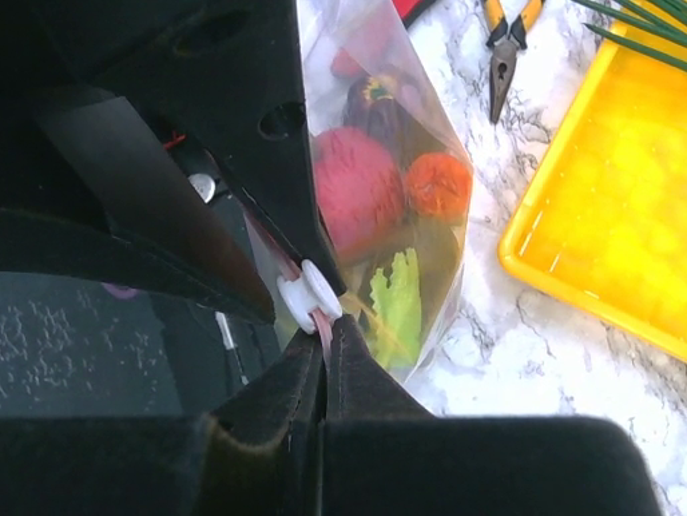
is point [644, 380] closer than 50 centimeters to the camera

yes

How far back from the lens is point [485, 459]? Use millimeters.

approximately 32 millimeters

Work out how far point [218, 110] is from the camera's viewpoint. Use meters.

approximately 0.075 meters

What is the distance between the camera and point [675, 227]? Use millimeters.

approximately 409 millimeters

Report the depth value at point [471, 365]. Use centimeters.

approximately 42.9 centimeters

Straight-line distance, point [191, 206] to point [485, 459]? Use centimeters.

approximately 11.1 centimeters

